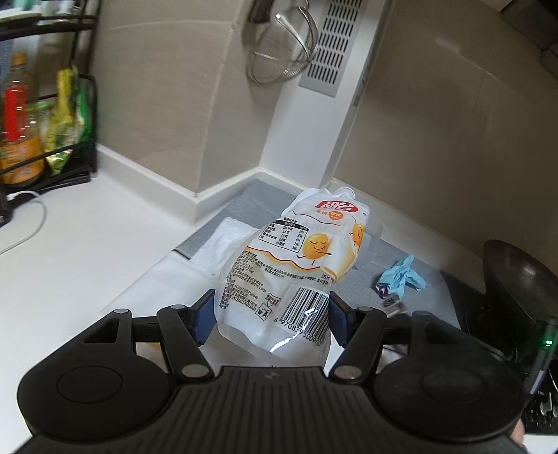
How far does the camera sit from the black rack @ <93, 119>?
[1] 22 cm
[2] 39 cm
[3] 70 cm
2

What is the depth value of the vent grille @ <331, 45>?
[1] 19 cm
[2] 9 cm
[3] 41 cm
3

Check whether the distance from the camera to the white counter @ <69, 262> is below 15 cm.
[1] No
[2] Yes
1

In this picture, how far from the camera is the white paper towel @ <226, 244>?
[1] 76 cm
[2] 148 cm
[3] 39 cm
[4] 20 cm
3

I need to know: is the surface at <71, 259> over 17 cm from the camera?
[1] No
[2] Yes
2

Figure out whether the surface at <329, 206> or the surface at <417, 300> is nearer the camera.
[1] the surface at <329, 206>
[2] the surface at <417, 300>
1

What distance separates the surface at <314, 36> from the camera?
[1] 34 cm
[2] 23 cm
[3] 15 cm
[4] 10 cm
1

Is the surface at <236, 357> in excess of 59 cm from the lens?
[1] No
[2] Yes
1

